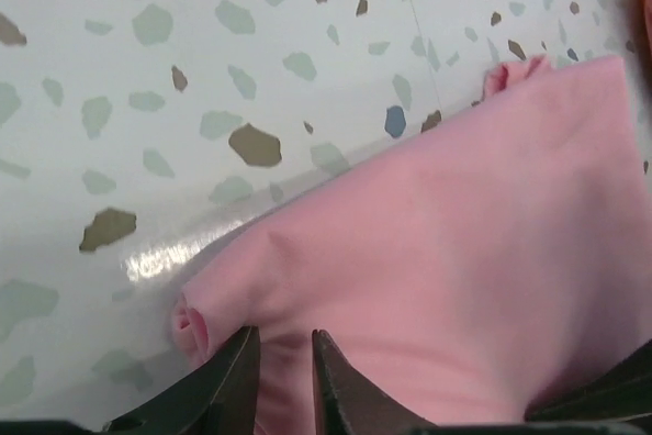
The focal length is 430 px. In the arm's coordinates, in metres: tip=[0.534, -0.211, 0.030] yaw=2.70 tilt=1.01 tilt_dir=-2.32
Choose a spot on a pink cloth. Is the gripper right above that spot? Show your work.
Pink cloth: pixel (474, 264)
Where the gripper would land: (270, 335)
Gap right in the picture: about 0.100 m
Gap up in the picture: about 0.030 m
Picture right, in the arm's axes = (cos(yaw), sin(yaw)) = (cos(2.70), sin(2.70)) = (-0.904, 0.427)
Picture up, in the arm's axes = (-sin(yaw), cos(yaw)) = (-0.427, -0.904)
Move = gap right * picture right + gap up * picture up = 0.100 * (-0.904, 0.427) + 0.030 * (-0.427, -0.904) = (-0.103, 0.016) m
New position = tip + move = (0.534, -0.211) + (-0.103, 0.016) = (0.431, -0.195) m
Distance to move = sqrt((-0.103)^2 + 0.016^2) = 0.104 m
Lined up (within 0.02 m)? 0.104 >= 0.02, so no
